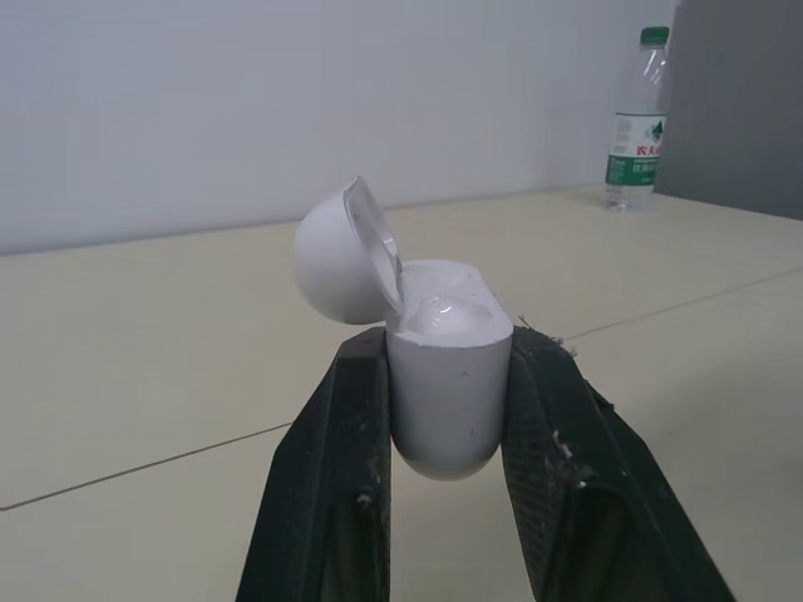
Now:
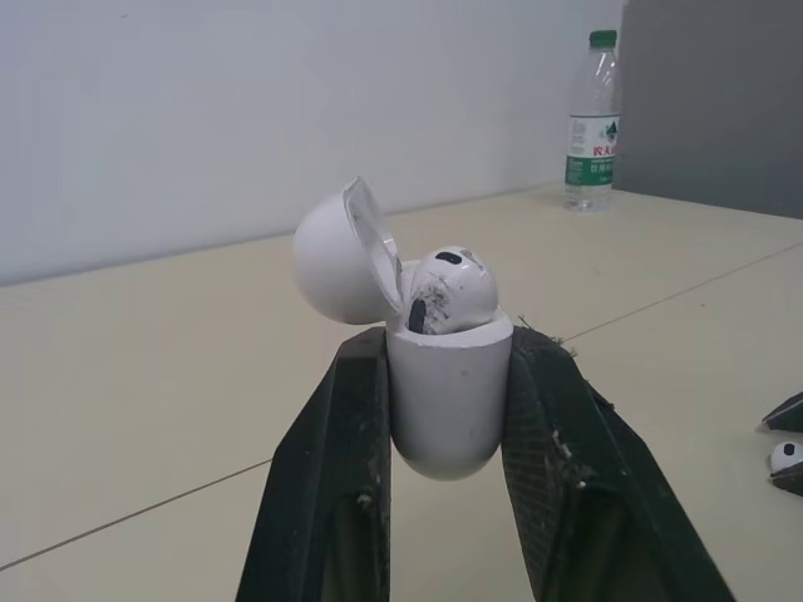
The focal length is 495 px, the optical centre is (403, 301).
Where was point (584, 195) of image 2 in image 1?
[624, 195]
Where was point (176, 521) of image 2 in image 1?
[217, 479]
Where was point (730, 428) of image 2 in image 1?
[769, 431]
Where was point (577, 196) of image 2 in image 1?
[618, 196]
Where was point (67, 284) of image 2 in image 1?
[114, 255]
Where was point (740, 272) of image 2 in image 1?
[786, 280]
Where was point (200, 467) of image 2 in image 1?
[240, 431]
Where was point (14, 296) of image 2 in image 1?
[66, 264]
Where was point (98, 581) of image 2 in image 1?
[146, 527]
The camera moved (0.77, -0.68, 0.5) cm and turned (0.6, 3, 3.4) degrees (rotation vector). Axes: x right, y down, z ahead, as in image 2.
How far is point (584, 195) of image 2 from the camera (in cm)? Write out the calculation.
In image 1: (624, 195)
Lens distortion: small
Without the rotation = (624, 195) rotated by (-0.6, -3, -3.4) degrees = (587, 191)
Shift in y = 191 − 195 = -4 px, too small to triangulate
Estimated depth ≈ 71.0 cm
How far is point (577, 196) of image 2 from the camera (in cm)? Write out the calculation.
In image 1: (618, 196)
Lens distortion: small
Without the rotation = (618, 196) rotated by (-0.6, -3, -3.4) degrees = (581, 192)
Shift in x = 581 − 577 = 4 px, too small to triangulate
Estimated depth ≈ 71.7 cm
